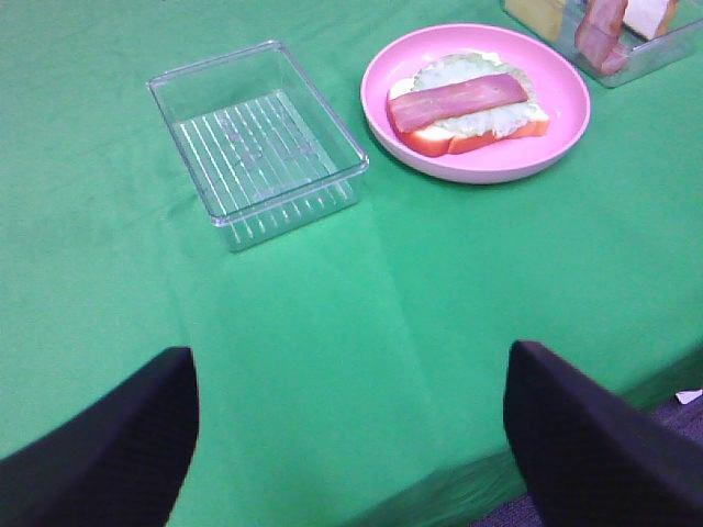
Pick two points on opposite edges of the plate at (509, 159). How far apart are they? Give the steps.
True size ≈ 20.7 cm
Edges: (363, 103), (589, 103)
Size in pixels = 589 - 363 = 226 px
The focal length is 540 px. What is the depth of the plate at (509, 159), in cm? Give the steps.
Depth = focal length × true size / size in pixels = 540 × 20.7 / 226 = 49.5 cm
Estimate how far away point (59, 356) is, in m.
0.388
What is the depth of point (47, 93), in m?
0.563
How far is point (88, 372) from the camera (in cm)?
38.1
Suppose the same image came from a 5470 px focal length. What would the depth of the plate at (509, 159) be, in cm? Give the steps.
Depth = focal length × true size / size in pixels = 5470 × 20.7 / 226 = 501.0 cm
